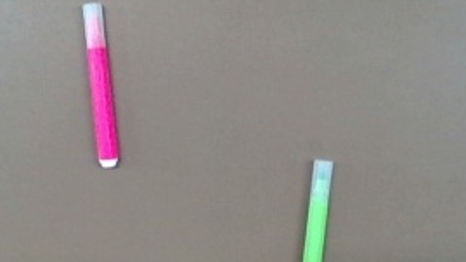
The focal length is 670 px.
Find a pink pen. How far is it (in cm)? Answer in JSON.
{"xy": [92, 13], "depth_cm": 53.9}
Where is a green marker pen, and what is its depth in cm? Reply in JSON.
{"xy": [323, 169], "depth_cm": 55.5}
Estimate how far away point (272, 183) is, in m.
0.562
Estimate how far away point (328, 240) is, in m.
0.568
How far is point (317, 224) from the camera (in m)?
0.558
